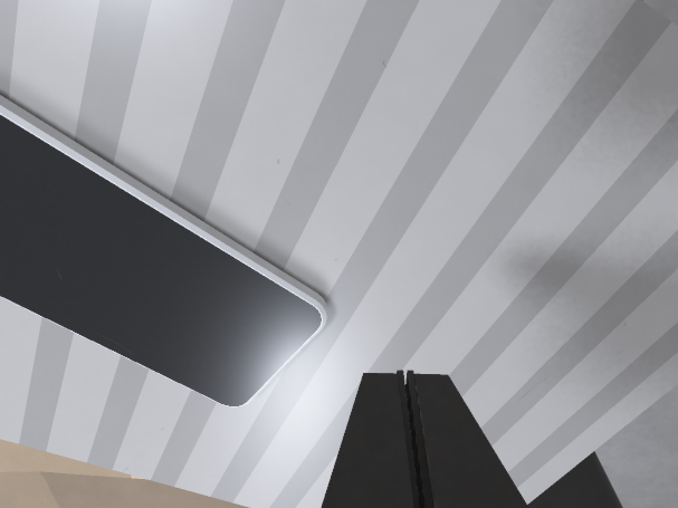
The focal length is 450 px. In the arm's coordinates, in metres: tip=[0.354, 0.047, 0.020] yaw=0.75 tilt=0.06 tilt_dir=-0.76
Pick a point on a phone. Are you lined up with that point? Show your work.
Phone: pixel (141, 269)
Where the gripper would land: (383, 204)
Offset right in the picture ≈ -0.092 m
Offset up in the picture ≈ -0.025 m
Picture right, in the arm's axes = (cos(yaw), sin(yaw)) = (cos(0.75), sin(0.75)) = (0.732, 0.682)
Picture up, in the arm's axes = (-sin(yaw), cos(yaw)) = (-0.682, 0.732)
Move = offset right × picture right + offset up × picture up = -0.092 × (0.732, 0.682) + (-0.025) × (-0.682, 0.732) = (-0.050, -0.081) m
New position = tip + move = (0.354, 0.047) + (-0.050, -0.081) = (0.304, -0.034) m
Distance to move = √((-0.050)² + (-0.081)²) = 0.095 m
Lined up (within 0.02 m)? 0.095 ≥ 0.02, so no
